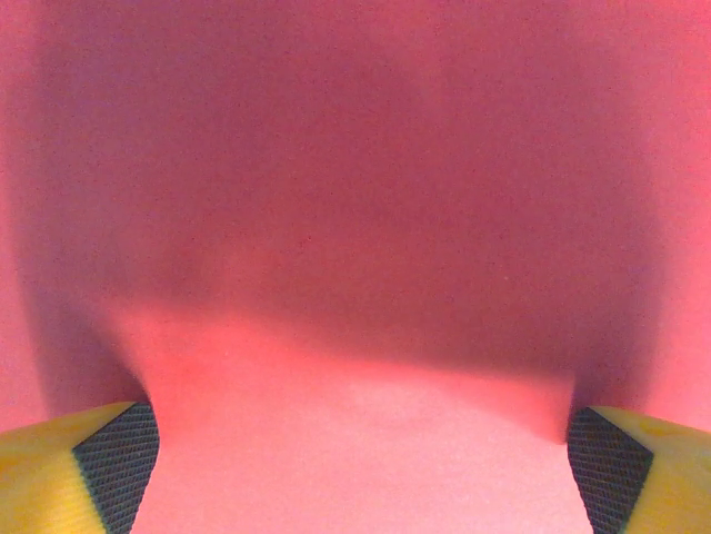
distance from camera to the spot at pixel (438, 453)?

9.5 centimeters.

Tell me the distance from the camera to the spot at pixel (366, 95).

7.3 centimeters.

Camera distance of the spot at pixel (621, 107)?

7.3 centimeters.

